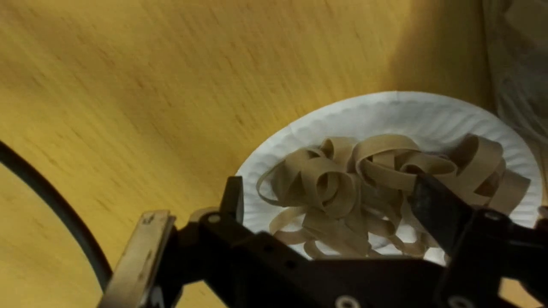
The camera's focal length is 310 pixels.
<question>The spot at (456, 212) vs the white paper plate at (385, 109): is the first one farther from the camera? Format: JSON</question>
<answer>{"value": false}</answer>
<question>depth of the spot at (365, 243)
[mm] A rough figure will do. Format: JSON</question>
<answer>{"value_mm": 224}</answer>
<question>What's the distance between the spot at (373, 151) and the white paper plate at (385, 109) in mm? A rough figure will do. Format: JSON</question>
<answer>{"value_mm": 26}</answer>
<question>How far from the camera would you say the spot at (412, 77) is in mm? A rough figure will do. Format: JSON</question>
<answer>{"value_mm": 185}</answer>
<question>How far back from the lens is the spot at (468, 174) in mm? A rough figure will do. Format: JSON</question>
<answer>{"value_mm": 188}</answer>
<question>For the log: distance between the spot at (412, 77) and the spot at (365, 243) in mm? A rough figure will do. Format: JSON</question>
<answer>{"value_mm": 117}</answer>
